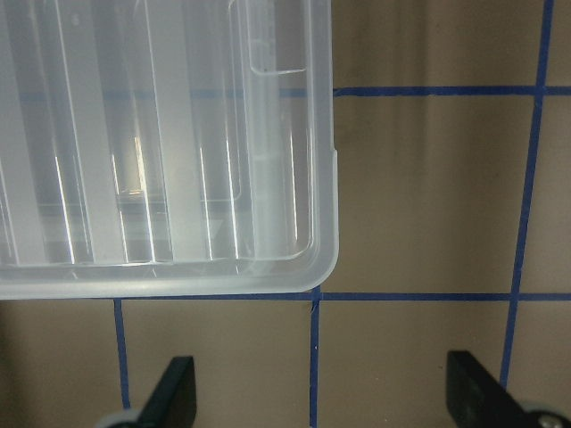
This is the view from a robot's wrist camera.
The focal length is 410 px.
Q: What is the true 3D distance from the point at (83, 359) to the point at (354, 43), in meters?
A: 0.508 meters
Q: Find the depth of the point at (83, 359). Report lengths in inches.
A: 21.1 inches
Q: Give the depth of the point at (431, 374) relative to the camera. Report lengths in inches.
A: 20.7 inches
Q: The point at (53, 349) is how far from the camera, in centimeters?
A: 53.3 centimeters
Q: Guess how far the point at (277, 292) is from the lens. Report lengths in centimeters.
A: 31.2 centimeters
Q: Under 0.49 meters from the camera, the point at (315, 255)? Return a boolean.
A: true
